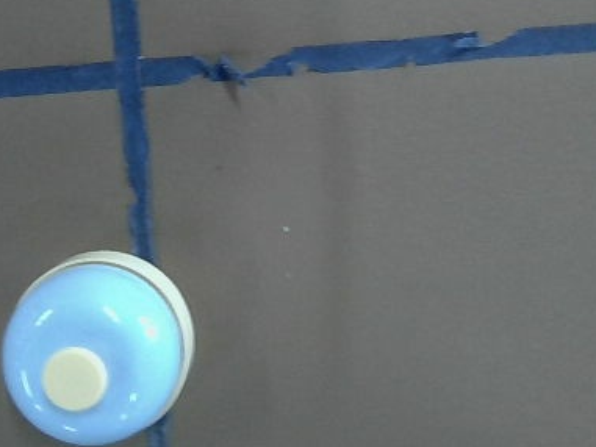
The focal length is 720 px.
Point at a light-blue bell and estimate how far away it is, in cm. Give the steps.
Pixel: (96, 350)
Endpoints: (57, 438), (140, 258)
Span in the image = sqrt((140 - 57)^2 + (438 - 258)^2) = 198 px
Actual span ≈ 6.4 cm
Depth = focal length * actual span / span in the image = 720 * 6.4 / 198 = 23.3 cm
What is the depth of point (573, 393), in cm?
25.8
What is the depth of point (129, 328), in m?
0.226
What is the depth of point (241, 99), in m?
0.258
